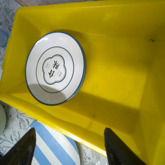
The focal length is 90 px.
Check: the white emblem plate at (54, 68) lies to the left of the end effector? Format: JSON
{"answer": true}

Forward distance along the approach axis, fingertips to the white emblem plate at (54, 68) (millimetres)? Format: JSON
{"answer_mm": 205}

